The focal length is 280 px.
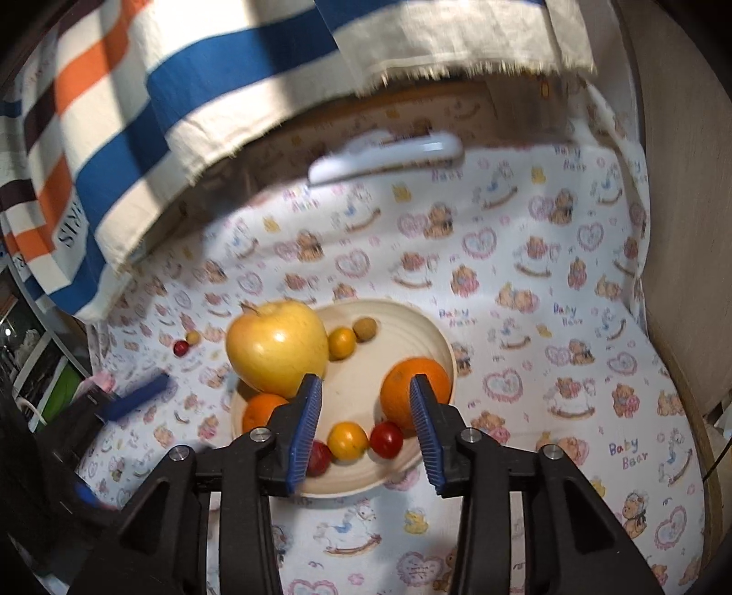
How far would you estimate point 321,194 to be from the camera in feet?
0.79

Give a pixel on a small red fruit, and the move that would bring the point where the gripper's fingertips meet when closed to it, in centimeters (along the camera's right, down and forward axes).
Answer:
(181,348), offset (-27.5, 2.2, 22.0)

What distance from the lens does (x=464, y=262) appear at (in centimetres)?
27.4

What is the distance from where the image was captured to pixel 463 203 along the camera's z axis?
0.759 ft

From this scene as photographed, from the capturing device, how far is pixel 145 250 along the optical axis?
31.7cm

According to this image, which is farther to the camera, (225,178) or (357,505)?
(225,178)

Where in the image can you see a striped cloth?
[137,114]

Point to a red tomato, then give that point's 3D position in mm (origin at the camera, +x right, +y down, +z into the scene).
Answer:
[387, 440], at (14, 86, 170)

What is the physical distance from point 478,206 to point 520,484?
0.23 m

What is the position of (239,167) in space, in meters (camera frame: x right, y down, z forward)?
(-0.149, -0.165, 0.274)

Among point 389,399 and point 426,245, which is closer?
point 389,399

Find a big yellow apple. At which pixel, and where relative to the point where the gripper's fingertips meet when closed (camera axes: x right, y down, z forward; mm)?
[277,350], offset (-67, -5, 71)

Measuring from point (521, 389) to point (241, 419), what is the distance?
9.35 inches

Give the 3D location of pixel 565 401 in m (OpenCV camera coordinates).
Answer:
(0.160, 0.074, 0.176)

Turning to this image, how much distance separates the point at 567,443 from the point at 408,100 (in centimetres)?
39.6

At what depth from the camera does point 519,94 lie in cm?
17.4

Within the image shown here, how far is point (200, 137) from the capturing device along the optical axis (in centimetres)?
15.8

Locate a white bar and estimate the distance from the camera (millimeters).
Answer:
[384, 157], 209 millimeters

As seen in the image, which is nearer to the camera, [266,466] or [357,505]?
[266,466]

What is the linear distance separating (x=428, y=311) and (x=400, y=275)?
48 millimetres

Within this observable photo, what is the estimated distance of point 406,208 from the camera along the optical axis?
9.50 inches

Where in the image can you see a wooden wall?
(686,228)

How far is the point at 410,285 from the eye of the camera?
0.30 metres
